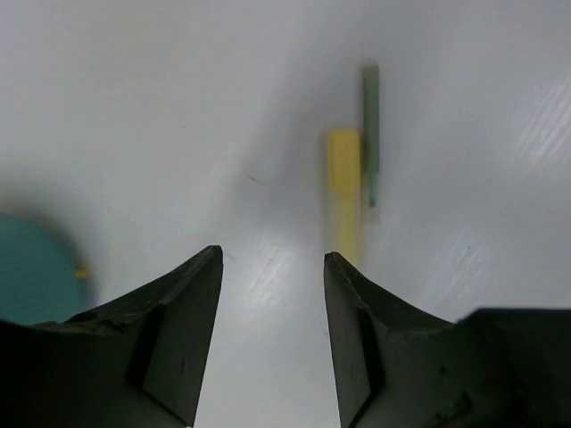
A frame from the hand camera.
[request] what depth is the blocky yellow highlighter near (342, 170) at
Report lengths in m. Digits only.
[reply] 0.251
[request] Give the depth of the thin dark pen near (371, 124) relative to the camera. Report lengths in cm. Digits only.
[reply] 25.5
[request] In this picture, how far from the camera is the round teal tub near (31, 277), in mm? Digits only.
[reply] 243
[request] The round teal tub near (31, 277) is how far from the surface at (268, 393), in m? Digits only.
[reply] 0.203
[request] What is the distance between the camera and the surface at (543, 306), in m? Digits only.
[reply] 0.266
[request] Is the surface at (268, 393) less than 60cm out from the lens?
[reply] Yes.
